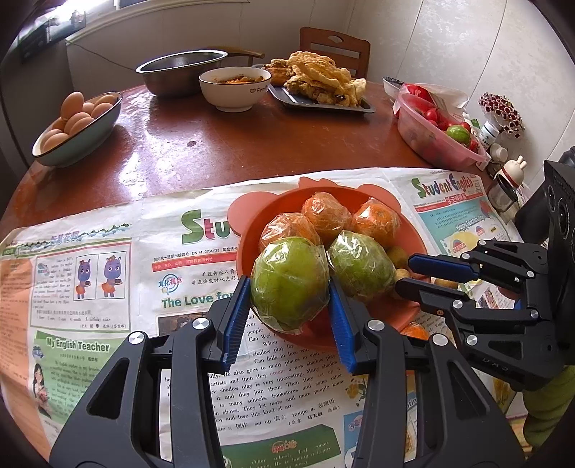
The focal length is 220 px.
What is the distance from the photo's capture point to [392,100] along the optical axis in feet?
1.571

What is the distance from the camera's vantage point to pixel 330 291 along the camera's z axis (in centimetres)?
10.9

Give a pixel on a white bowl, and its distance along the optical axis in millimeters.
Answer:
(235, 88), 254 millimeters

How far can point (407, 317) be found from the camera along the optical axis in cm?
13.5

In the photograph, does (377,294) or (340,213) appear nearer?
(377,294)

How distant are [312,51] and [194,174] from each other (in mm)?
1005

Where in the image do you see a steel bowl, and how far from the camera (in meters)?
(180, 72), 0.270 meters

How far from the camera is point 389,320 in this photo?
143mm

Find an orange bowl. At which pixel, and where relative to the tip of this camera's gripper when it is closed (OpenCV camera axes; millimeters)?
(248,230), offset (-27, -35, 22)

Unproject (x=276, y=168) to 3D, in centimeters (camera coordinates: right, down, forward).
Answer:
(-1.2, -6.9, 24.0)

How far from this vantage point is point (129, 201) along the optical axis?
184 mm

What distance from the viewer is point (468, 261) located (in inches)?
4.96

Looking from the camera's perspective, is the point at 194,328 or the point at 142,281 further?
the point at 142,281

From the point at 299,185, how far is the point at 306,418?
18.2 centimetres

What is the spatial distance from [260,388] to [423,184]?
1.008 feet

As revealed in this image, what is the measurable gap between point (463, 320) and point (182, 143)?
1.079ft

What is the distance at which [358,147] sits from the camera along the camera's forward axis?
0.298 metres

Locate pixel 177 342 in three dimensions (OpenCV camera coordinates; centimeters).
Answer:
(-3.9, 4.0, 6.5)

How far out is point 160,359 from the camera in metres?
0.063

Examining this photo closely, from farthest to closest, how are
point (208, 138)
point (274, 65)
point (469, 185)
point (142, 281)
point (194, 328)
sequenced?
1. point (274, 65)
2. point (469, 185)
3. point (208, 138)
4. point (142, 281)
5. point (194, 328)
